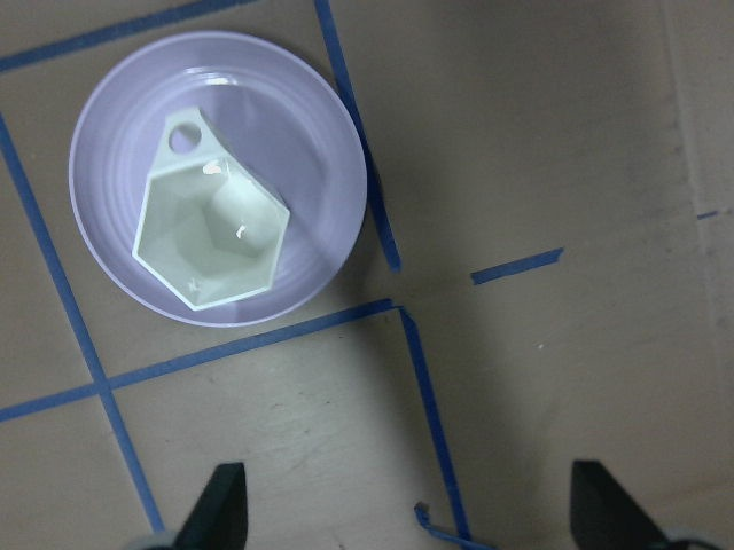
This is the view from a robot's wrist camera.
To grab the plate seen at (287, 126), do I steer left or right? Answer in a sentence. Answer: The plate seen at (287, 126) is positioned to the gripper's left.
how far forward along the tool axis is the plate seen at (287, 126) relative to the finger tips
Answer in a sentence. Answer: Measured along the approach axis, the fingertips are short of the plate seen at (287, 126) by 233 mm.
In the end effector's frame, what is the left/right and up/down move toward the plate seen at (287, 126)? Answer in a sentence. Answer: To center the plate seen at (287, 126) on the tool axis, the gripper moves 72 mm to the left and 141 mm up.
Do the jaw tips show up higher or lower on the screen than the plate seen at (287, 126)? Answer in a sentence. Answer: In the picture, the jaw tips appear lower than the plate seen at (287, 126).
